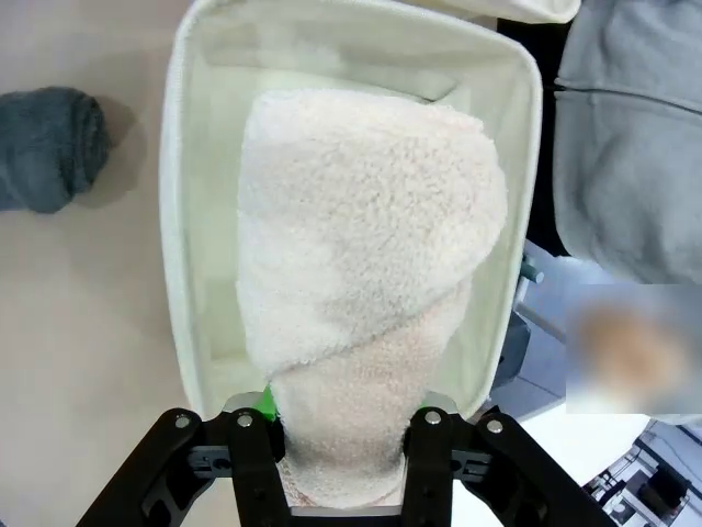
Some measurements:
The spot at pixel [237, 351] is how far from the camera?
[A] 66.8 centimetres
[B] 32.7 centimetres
B

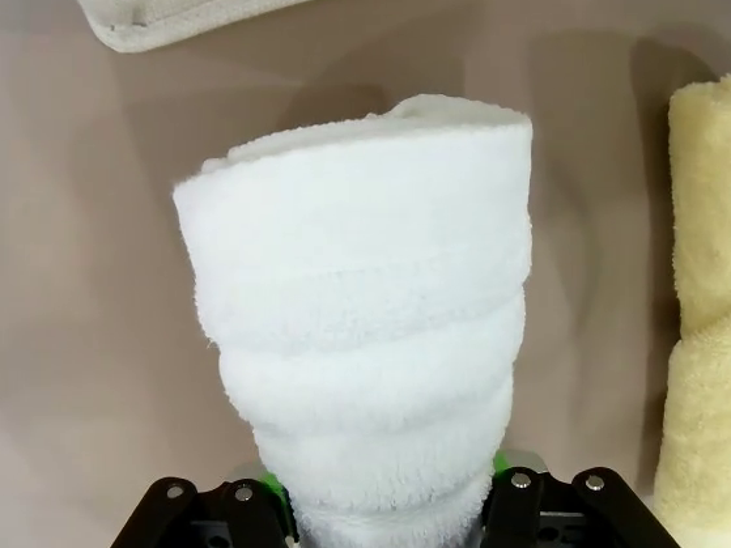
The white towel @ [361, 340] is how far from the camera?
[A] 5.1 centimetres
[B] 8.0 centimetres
B

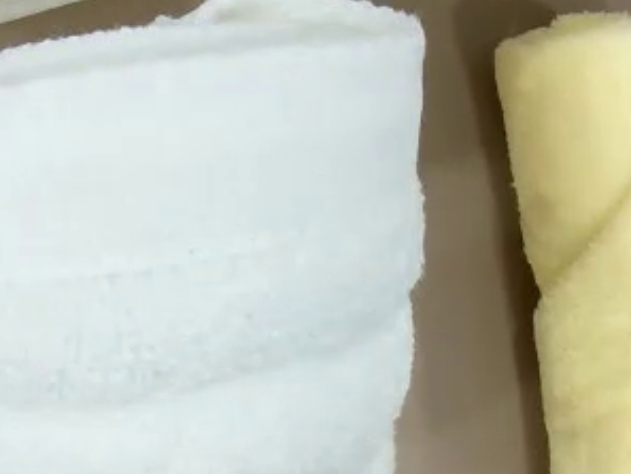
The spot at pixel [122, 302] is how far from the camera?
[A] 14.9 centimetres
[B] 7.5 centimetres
B

